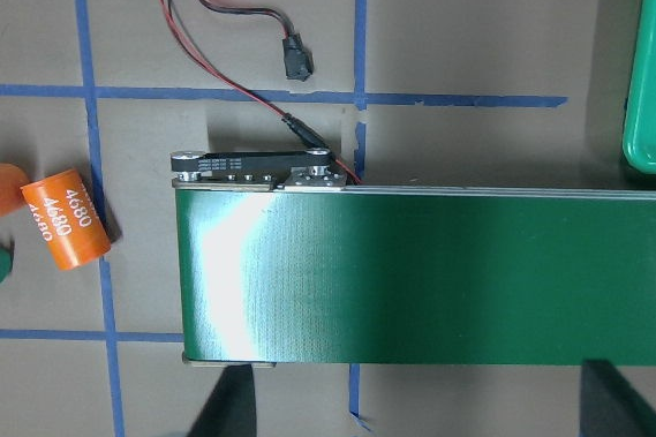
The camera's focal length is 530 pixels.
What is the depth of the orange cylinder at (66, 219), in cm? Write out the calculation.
Physical size ≈ 8.0 cm
Edges: (47, 177), (86, 262)
Size in the image = √((86 − 47)² + (262 − 177)²) = 94 px
Depth = focal length × physical size / size in the image = 530 × 8.0 / 94 = 45.1 cm
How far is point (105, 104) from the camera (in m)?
0.478
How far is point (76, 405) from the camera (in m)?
0.545
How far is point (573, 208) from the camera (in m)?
0.423
